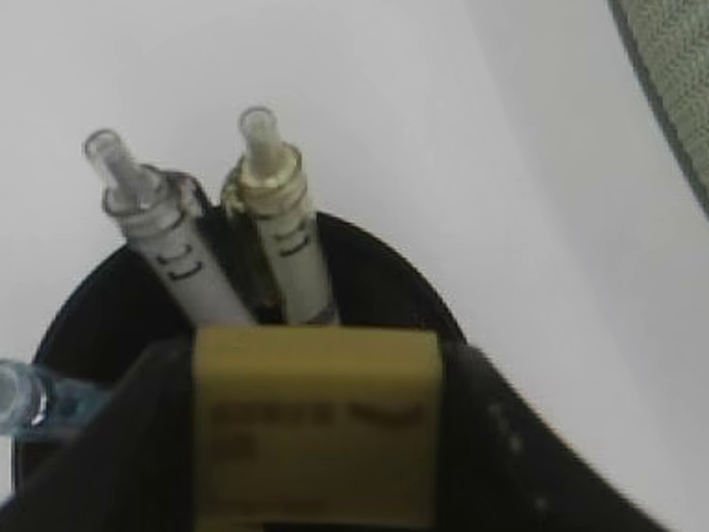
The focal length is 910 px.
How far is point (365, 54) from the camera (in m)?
0.296
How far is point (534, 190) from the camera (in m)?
0.291
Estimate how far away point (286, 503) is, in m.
0.110
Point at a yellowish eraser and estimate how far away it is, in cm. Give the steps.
Pixel: (315, 445)
Endpoints: (315, 329), (321, 523)
Apparent size = sqrt((321 - 315)^2 + (523 - 329)^2) = 194 px
True size: about 2.3 cm
Distance from the camera = focal length * true size / apparent size = 910 * 2.3 / 194 = 10.8 cm
